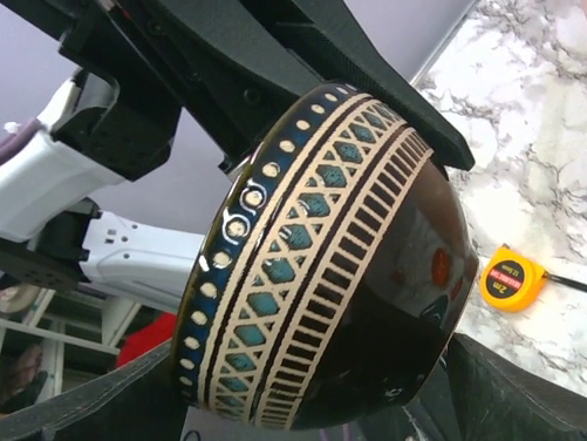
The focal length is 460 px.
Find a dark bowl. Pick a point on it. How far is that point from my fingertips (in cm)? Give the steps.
Where the fingertips would meet: pixel (320, 345), depth: about 14.9 cm
Dark bowl: pixel (329, 284), depth: about 10.1 cm
Forward = object depth - fingertip depth = 10.1 - 14.9 = -4.8 cm
Right of the fingertips: about 0.4 cm
Down from the fingertips: about -2.0 cm
Total distance = sqrt(forward^2 + right^2 + down^2) = sqrt((-4.8)^2 + 0.4^2 + (-2.0)^2) = 5.2 cm
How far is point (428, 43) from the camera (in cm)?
72.1
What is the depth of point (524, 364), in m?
0.43
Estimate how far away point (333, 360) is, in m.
0.11
